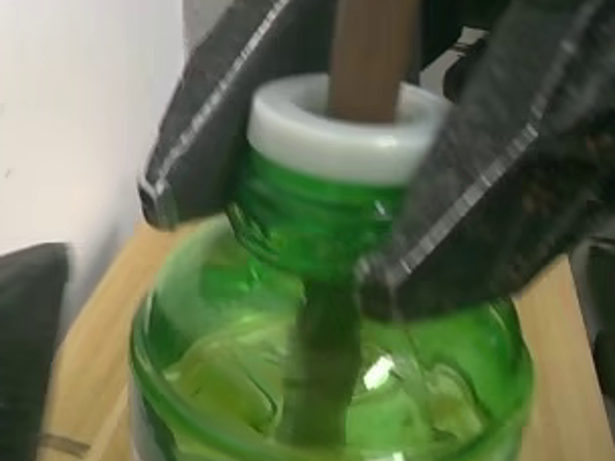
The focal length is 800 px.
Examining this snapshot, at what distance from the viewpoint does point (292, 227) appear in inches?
3.23

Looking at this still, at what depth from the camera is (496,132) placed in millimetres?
77

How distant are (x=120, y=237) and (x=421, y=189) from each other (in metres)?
0.505

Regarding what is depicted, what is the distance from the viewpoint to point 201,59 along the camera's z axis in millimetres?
92

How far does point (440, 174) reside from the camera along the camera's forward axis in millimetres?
77

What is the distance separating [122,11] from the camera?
0.542 m

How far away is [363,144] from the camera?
0.265ft

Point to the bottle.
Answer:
(324, 423)

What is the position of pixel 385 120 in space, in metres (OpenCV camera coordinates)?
(0.008, -0.012, 0.085)

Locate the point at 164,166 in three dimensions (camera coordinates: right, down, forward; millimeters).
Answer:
(-16, -7, 86)

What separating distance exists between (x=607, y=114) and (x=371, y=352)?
34 millimetres

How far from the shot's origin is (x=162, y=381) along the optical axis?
0.090m

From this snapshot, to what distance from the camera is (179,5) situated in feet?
2.261

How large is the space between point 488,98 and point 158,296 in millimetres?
42
